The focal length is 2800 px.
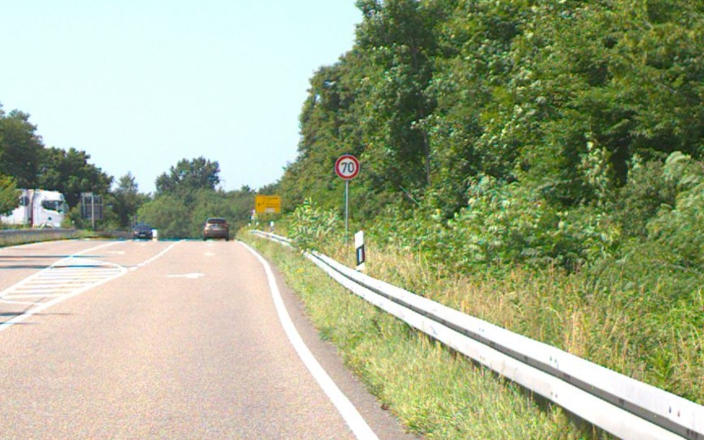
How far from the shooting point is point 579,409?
17.6 m

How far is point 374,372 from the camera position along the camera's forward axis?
26.2 m

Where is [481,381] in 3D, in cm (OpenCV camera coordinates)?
(95, 117, 2055)

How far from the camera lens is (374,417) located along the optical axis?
68.6 ft

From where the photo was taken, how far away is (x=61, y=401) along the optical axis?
21941mm

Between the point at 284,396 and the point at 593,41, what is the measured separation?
28.2 m

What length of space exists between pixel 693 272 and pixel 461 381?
1247cm

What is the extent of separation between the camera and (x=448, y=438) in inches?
742

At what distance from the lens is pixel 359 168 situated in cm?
6740

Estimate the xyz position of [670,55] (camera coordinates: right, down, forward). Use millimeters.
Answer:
(4923, -2529, 43686)

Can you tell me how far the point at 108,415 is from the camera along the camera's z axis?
20694 millimetres

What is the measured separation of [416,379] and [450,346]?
322 cm

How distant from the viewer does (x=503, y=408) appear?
18382mm

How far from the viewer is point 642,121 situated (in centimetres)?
4893

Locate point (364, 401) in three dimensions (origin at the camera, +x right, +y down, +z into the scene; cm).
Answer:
(10, 143, 2238)
